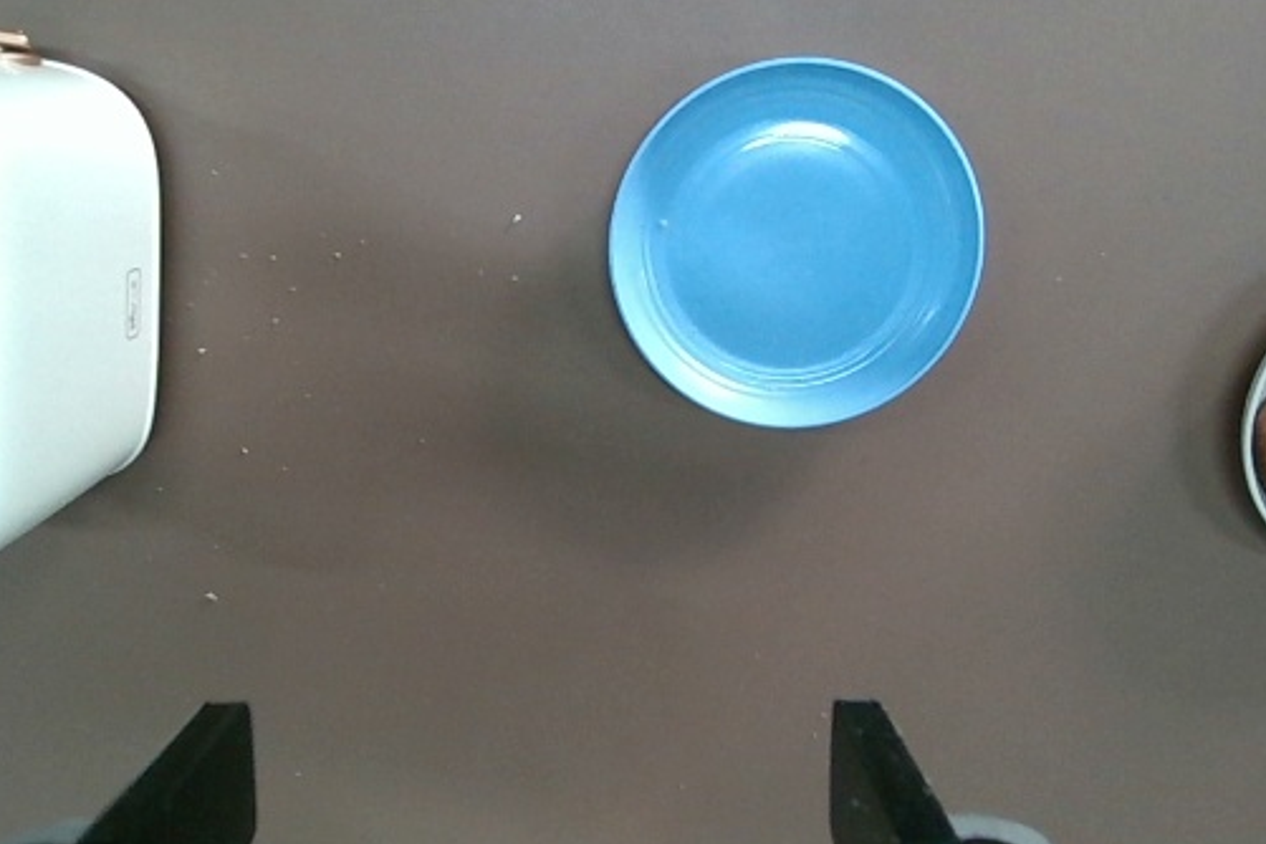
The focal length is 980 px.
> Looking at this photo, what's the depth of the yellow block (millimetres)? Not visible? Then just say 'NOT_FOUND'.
NOT_FOUND
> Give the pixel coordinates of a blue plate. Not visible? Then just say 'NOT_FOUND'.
(x=794, y=243)
